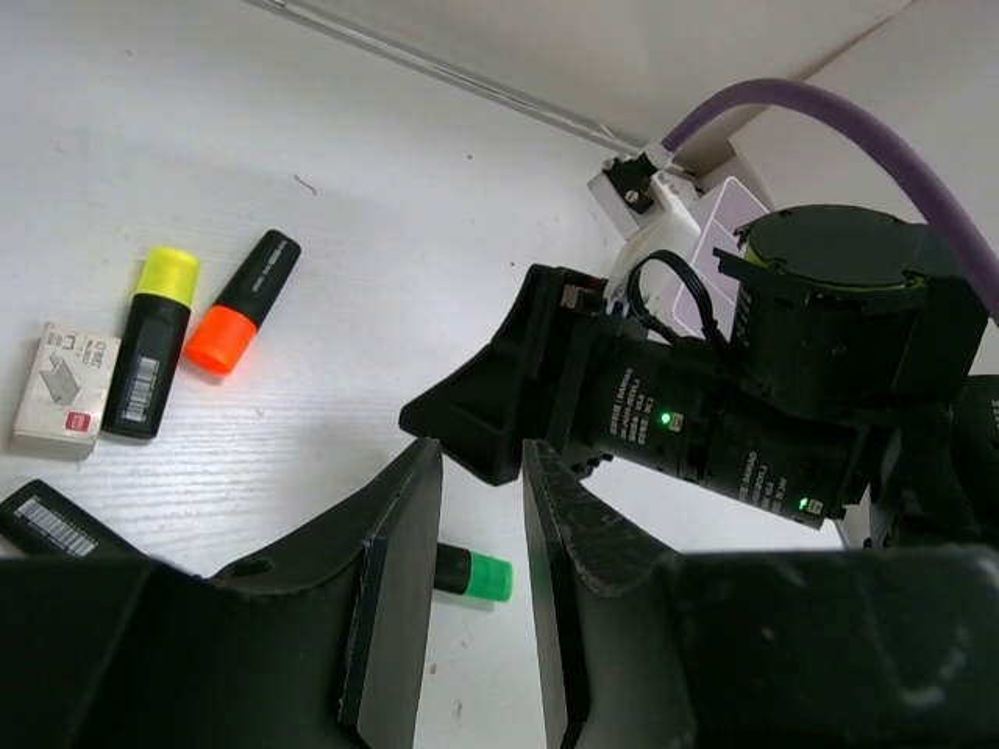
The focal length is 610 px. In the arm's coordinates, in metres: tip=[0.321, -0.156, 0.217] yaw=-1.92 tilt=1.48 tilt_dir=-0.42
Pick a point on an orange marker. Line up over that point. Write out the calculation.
Orange marker: pixel (234, 320)
Where the gripper would land: (233, 604)
Error right in the picture: about -0.038 m
Error up in the picture: about 0.140 m
Picture right, in the arm's axes = (cos(yaw), sin(yaw)) = (cos(-1.92), sin(-1.92)) = (-0.342, -0.940)
Picture up, in the arm's axes = (-sin(yaw), cos(yaw)) = (0.940, -0.342)
Move = error right * picture right + error up * picture up = -0.038 * (-0.342, -0.940) + 0.140 * (0.940, -0.342) = (0.145, -0.012) m
New position = tip + move = (0.321, -0.156) + (0.145, -0.012) = (0.466, -0.168) m
Length of the move = sqrt(0.145^2 + (-0.012)^2) = 0.145 m
Lined up already (within 0.02 m)? 0.145 >= 0.02, so no
